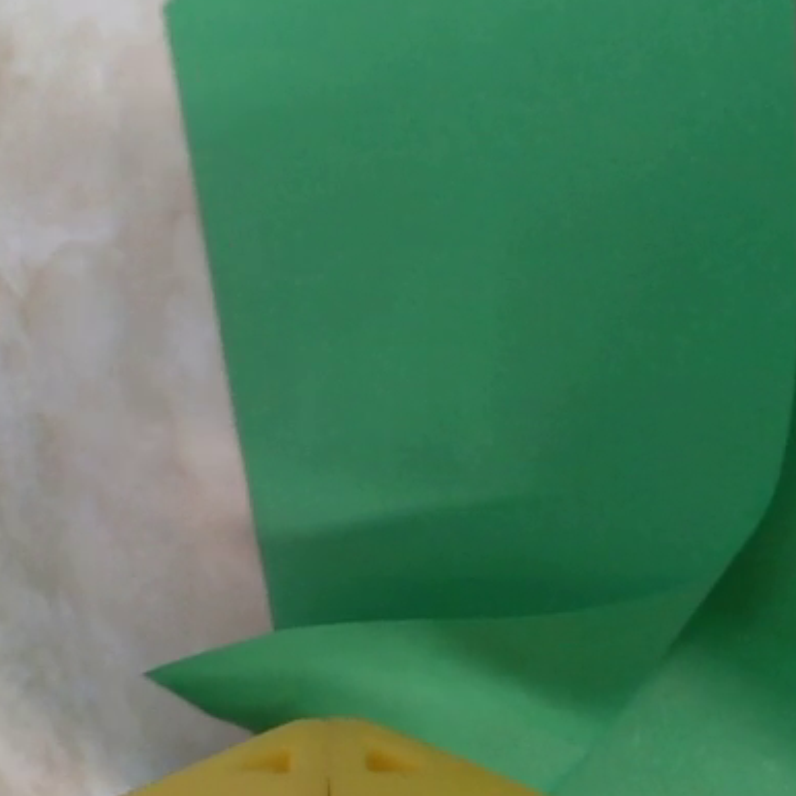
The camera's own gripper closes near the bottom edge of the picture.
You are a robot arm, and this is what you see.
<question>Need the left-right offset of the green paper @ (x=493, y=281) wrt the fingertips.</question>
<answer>2.2 cm to the right</answer>
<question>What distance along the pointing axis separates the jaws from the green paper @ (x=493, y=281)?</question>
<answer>roughly 4.2 cm</answer>
